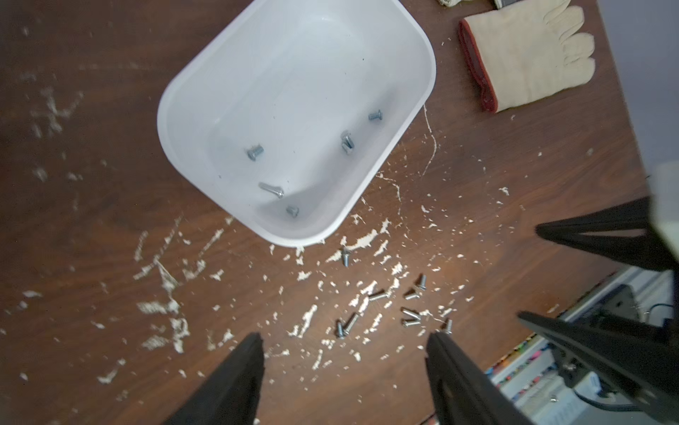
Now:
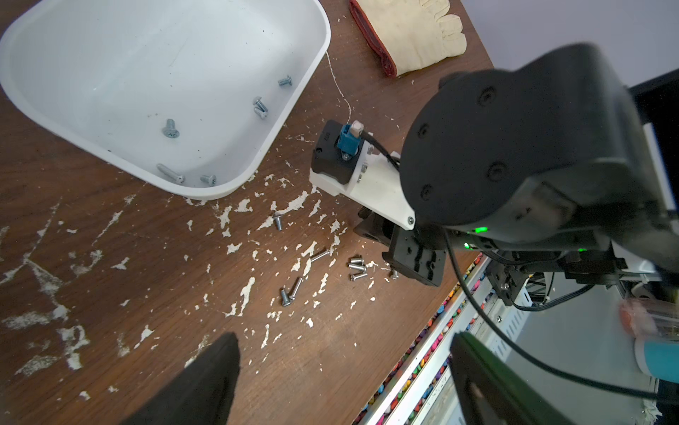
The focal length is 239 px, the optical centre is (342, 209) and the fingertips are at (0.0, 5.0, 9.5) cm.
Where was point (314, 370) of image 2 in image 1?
[354, 399]
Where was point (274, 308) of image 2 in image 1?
[328, 336]
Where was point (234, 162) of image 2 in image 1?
[320, 200]
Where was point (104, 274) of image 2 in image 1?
[205, 281]
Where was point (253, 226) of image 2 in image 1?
[322, 258]
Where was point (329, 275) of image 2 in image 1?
[382, 316]
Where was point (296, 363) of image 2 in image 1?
[339, 389]
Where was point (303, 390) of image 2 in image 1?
[341, 414]
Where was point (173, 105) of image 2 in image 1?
[271, 136]
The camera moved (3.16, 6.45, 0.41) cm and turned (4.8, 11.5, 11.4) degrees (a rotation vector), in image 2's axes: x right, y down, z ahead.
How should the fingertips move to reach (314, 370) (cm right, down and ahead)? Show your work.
Match in image 1: (354, 399)
Lens distortion: small
Without the rotation = (354, 399) rotated by (-4.8, -11.5, -11.4) degrees = (347, 431)
Parallax in y = 431 - 370 = 61 px
Pixels from centre = 431 - 209 = 222 px
Depth = (focal length * move down - pixels from centre * move ahead) / parallax = (239 * 6.45 - 222 * 0.41) / 61 = (1541.55 - 91.02) / 61 = 1450.53 / 61 = 23.8 cm
Right of the camera: about -2.8 cm
Down from the camera: about 15.0 cm
Offset = (right, down, depth) - fingertips = (-2.8, 15.0, 23.8) - (0.0, 5.0, 9.5) = (-2.8, 10.0, 14.3) cm
Between the fingers? no
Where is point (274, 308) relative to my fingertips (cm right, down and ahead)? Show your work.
Match in image 1: (328, 336)
Lens distortion: small
Without the rotation = (328, 336) rotated by (-4.8, -11.5, -11.4) degrees = (307, 371)
Parallax in y = 371 - 308 = 63 px
Pixels from centre = 371 - 209 = 162 px
Depth = (focal length * move down - pixels from centre * move ahead) / parallax = (239 * 6.45 - 162 * 0.41) / 63 = (1541.55 - 66.42) / 63 = 1475.13 / 63 = 23.4 cm
Right of the camera: about -6.7 cm
Down from the camera: about 9.0 cm
Offset = (right, down, depth) - fingertips = (-6.7, 9.0, 23.4) - (0.0, 5.0, 9.5) = (-6.7, 4.0, 13.9) cm
Between the fingers? no
